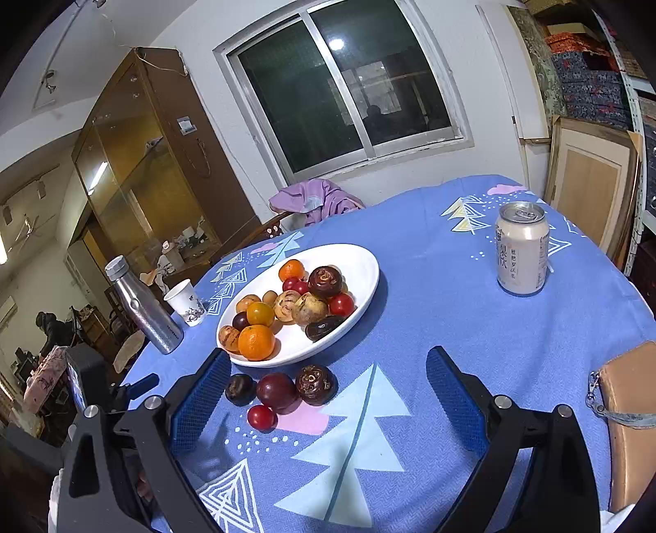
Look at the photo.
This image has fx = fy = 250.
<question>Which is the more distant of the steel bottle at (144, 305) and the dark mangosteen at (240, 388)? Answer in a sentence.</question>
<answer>I think the steel bottle.</answer>
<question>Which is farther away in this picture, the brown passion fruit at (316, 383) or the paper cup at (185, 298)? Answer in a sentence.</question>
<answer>The paper cup sits farther back.</answer>
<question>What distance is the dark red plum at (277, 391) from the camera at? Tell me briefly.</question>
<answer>Approximately 226 millimetres.</answer>
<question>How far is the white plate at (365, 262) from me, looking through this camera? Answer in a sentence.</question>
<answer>It's about 361 millimetres away.</answer>
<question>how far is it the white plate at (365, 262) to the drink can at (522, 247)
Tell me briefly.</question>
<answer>Close to 217 millimetres.</answer>
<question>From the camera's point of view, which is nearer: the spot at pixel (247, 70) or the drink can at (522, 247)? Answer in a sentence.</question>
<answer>The drink can at (522, 247) sits closer.</answer>
